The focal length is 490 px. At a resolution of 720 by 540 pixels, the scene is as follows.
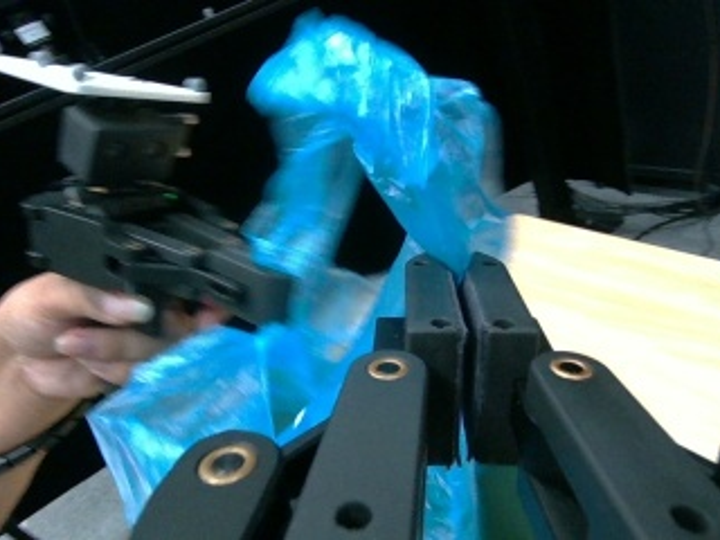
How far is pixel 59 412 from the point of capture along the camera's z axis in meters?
0.29

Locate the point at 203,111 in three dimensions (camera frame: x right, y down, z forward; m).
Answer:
(-0.327, -0.335, 1.059)

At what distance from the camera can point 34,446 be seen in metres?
0.30

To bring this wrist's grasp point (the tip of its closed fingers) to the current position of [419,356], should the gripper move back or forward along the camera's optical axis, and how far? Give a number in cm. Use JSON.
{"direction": "back", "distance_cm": 3.2}

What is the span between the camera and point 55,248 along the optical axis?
21.5 cm

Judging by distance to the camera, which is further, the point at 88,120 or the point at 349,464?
the point at 88,120

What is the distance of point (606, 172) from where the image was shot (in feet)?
4.97

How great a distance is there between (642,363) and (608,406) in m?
0.43

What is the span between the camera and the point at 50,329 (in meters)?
0.25

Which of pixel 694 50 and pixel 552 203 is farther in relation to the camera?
pixel 552 203

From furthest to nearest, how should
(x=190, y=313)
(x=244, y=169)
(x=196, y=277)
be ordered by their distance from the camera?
(x=244, y=169) → (x=190, y=313) → (x=196, y=277)

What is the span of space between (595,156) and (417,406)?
5.483 feet

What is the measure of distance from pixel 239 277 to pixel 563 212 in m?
1.61

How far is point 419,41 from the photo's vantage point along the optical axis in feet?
4.11

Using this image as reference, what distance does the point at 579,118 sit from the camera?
4.803 ft

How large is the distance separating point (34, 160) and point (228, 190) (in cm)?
35.5

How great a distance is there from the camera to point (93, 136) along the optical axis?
0.21m

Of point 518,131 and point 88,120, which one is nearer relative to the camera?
point 88,120

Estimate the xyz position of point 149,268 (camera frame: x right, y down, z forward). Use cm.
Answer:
(-8.3, 0.0, 20.1)

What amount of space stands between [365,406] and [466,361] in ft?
0.09

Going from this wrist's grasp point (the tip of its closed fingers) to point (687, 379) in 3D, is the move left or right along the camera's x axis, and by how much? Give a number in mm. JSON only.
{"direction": "right", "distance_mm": 260}

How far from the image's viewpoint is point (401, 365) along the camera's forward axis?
7.3 cm

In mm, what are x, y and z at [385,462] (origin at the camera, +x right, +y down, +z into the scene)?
(3, 21, 54)

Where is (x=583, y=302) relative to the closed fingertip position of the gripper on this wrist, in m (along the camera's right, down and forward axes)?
(0.228, 0.027, 0.406)

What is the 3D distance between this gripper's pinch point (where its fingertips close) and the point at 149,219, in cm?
17.1

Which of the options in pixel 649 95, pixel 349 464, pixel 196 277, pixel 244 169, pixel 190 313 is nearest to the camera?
pixel 349 464

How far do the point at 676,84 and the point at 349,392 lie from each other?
160.2 centimetres
